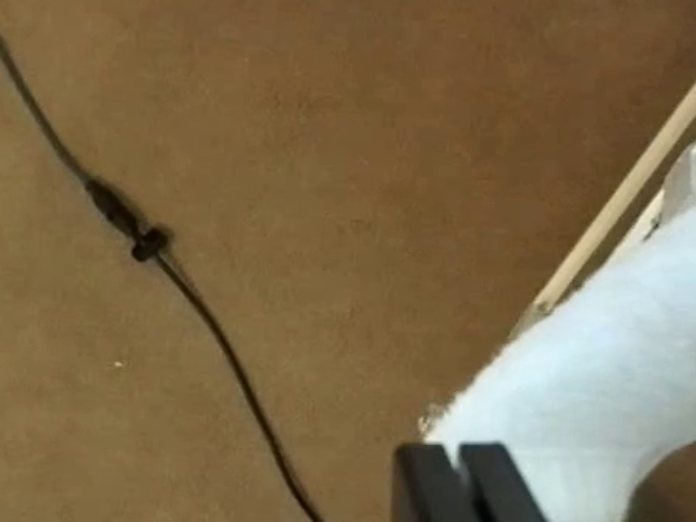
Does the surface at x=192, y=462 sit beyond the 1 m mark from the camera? yes
